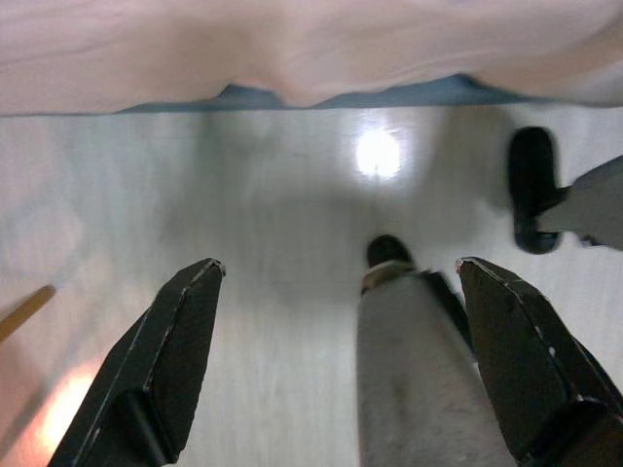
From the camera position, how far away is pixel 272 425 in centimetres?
69.3

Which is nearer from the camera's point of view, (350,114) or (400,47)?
(400,47)

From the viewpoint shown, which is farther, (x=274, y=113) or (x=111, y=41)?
(x=274, y=113)

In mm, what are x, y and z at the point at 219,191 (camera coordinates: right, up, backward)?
(-147, 64, -613)

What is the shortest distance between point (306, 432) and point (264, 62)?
64.1cm

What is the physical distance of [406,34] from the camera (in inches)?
7.96

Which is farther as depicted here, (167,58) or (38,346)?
(38,346)

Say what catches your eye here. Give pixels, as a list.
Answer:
- black wheel (532,190)

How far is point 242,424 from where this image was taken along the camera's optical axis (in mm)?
694

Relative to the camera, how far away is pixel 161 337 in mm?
74

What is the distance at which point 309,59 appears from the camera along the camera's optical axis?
230 mm

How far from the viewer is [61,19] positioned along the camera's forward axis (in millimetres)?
205

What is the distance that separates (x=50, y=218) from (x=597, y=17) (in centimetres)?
71.8

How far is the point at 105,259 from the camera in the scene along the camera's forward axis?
640 millimetres

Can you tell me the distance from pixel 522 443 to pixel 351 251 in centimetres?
54.8

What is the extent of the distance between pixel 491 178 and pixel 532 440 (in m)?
0.584

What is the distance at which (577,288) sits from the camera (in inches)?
24.53

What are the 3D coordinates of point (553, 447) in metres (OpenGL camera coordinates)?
(0.043, -0.039, -0.071)
